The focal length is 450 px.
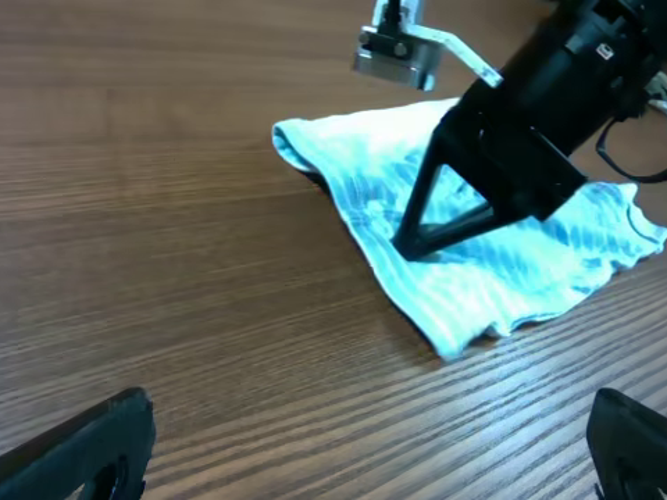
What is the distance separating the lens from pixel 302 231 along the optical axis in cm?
26.4

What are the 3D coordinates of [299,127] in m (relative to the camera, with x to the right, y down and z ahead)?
(-0.023, -0.085, 0.314)

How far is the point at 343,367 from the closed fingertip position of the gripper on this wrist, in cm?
12.4

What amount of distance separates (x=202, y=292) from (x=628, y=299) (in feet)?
0.961

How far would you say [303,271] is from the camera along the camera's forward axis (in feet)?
0.807

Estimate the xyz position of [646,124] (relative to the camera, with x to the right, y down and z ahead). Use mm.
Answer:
(404, -163, 543)

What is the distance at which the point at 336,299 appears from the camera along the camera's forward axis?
0.241 meters

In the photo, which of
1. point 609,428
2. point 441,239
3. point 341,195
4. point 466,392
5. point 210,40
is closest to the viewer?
point 609,428

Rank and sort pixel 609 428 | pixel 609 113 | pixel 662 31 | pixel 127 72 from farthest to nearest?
pixel 127 72, pixel 609 113, pixel 662 31, pixel 609 428

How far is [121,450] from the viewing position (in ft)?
0.288

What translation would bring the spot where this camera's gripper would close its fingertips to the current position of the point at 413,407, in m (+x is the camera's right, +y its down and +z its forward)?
(0.031, 0.042, 0.118)

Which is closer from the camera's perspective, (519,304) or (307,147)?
(519,304)

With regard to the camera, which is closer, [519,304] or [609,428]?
[609,428]

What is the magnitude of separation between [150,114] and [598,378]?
1.042 ft

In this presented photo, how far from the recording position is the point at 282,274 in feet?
0.791

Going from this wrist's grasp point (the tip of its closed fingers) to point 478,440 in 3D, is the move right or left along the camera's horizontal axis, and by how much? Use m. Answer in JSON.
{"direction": "right", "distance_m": 0.062}

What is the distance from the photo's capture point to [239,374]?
202 mm

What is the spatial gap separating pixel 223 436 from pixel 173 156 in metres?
0.165

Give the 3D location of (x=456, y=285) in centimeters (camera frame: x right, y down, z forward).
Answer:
(7.4, 2.1, 26.6)

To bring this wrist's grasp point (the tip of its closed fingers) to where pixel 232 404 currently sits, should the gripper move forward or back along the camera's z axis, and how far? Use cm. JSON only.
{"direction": "forward", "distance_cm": 9.8}

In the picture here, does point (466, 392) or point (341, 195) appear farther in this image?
point (341, 195)

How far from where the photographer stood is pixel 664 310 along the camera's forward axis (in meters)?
0.315

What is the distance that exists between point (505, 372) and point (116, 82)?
11.65 inches

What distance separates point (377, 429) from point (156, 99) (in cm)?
24.3

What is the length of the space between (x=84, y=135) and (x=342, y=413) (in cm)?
20.7

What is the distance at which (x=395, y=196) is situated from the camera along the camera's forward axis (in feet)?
0.988

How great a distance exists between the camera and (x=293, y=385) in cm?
20.5
